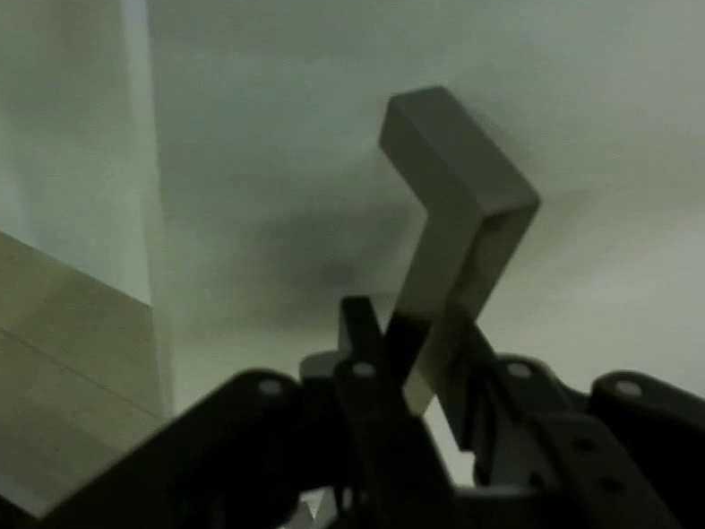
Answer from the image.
Q1. closest to cam between pixel <583, 155> and pixel <608, 496>?
A1. Pixel <608, 496>.

Q2. Kindly provide the distance between pixel <60, 74> and pixel <474, 280>. A rough figure will do. Say it as you would aloud.
A2. Sixty-three centimetres.

Q3. Point to a flat white rectangular cupboard door.
A3. <670, 125>

